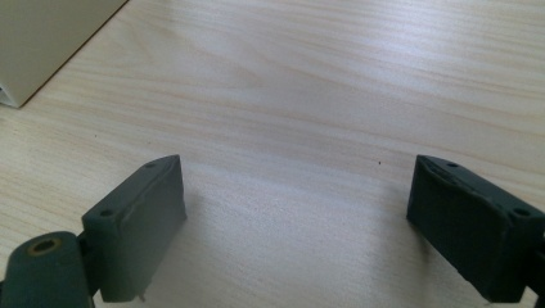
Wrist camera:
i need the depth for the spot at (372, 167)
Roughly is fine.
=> 141 mm.
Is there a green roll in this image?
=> No.
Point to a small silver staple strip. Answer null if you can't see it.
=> null
